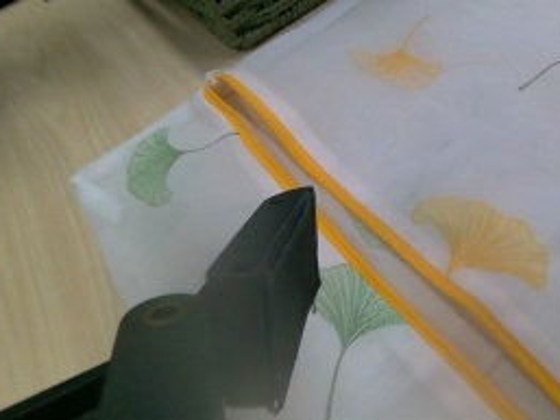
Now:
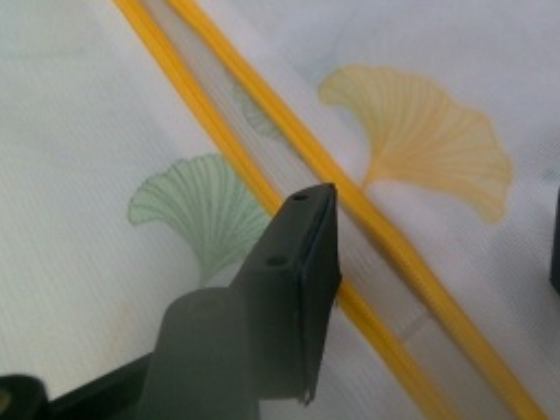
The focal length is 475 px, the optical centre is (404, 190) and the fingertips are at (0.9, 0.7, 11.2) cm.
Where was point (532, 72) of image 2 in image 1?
[553, 191]
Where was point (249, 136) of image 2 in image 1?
[366, 249]
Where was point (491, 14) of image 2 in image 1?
[519, 156]
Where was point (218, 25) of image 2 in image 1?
[334, 181]
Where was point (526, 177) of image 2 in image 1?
[558, 258]
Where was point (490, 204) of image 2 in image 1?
[536, 277]
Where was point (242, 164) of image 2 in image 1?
[363, 267]
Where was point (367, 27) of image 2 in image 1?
[434, 173]
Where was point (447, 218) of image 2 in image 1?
[507, 289]
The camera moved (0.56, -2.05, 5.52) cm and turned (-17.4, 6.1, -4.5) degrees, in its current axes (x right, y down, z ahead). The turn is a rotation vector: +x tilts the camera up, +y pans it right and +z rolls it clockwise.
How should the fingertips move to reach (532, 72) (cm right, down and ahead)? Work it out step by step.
Match in image 1: (553, 191)
Lens distortion: small
Without the rotation = (553, 191) rotated by (17.4, -6.1, 4.5) degrees = (509, 55)
Parallax in x = 509 - 532 = -23 px
Pixels from centre = 509 - 404 = 105 px
Depth = (focal length · move right - pixels from centre · move ahead) / parallax = (475 · 0.56 - 105 · 5.52) / (-23) = (266 - 579.6) / (-23) = -313.6 / (-23) = 13.6 cm
Right of the camera = (x - centre x) · depth / focal length = (532 - 404) · 13.6 / 475 = 3.7 cm
Down from the camera = (y - centre y) · depth / focal length = (72 - 190) · 13.6 / 475 = -3.4 cm
From the fingertips = (right, down, depth) - fingertips = (3.7, -3.4, 13.6) - (0.9, 0.7, 11.2) = (2.8, -4.1, 2.4) cm
Between the fingers? no
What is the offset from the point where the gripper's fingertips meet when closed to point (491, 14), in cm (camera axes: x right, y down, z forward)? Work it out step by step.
Match in image 1: (519, 156)
Lens distortion: small, but the shift is too small to rely on once the turn is undone
Estimated depth ≈ 14.4 cm
Right of the camera = (x - centre x) · depth / focal length = (491 - 404) · 14.4 / 475 = 2.6 cm
Down from the camera = (y - centre y) · depth / focal length = (14 - 190) · 14.4 / 475 = -5.3 cm
From the fingertips = (right, down, depth) - fingertips = (2.6, -5.3, 14.4) - (0.9, 0.7, 11.2) = (1.7, -6.0, 3.2) cm
Between the fingers? no
